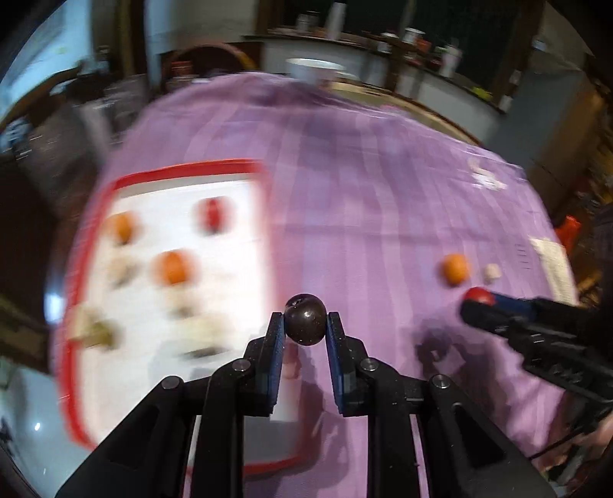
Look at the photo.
**Of the red-rimmed white tray located at column 184, row 171 and the red fruit located at column 213, row 215, which lies nearer to the camera?**
the red fruit

**Range to the purple striped cloth located at column 364, row 192, in centimeters?**
roughly 28.6 cm

**Less than 10 cm between the lens and the surface at column 345, row 371? (yes/no)**
yes

**What's the camera depth reading for the surface at column 242, row 137, in centimeters?**
roughly 29.4 cm

**For my depth test, please say which of the white bowl located at column 314, row 71 and the small dark round fruit located at column 305, row 320 is the farther object.**
the white bowl

**How long would a straight line from the red-rimmed white tray located at column 184, row 171 to the small dark round fruit located at column 305, row 320 be, in centimeters?**
roughly 22.9 cm

**Could you tell me how far apart the surface at column 404, row 83 and the purple striped cloth located at column 364, row 192 really are, in centimeters?**
roughly 142.4 cm

**From where the camera stands, is the surface at column 430, row 428 or the surface at column 121, row 247 closer?**
the surface at column 430, row 428

